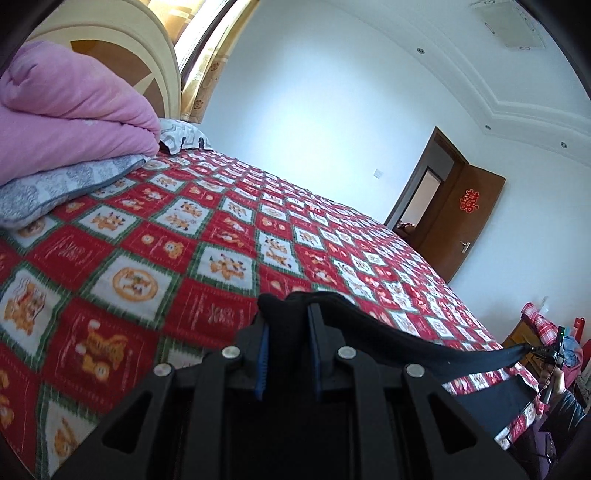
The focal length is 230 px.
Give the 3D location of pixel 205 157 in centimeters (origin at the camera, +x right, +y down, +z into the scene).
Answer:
(-37.5, -42.7, 91.6)

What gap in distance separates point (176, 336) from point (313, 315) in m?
0.14

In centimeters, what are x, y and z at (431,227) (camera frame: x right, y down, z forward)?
(210.4, -36.2, 283.1)

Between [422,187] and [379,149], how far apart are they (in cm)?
263.9

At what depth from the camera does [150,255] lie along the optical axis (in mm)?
243

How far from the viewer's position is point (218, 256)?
31.5 centimetres

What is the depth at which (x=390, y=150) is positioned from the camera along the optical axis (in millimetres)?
2271

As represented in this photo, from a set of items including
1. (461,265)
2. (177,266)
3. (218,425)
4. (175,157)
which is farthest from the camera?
(461,265)

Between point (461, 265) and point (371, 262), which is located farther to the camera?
point (461, 265)

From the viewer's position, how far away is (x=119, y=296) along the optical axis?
172 millimetres

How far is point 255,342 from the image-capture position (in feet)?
0.28

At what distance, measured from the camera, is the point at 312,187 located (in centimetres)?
240.1

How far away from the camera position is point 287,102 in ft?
6.28

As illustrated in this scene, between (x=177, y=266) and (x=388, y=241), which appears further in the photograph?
(x=388, y=241)

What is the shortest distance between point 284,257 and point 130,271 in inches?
11.01

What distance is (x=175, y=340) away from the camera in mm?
173

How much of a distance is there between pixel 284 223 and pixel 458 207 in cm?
301.3

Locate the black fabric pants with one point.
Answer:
[424, 347]
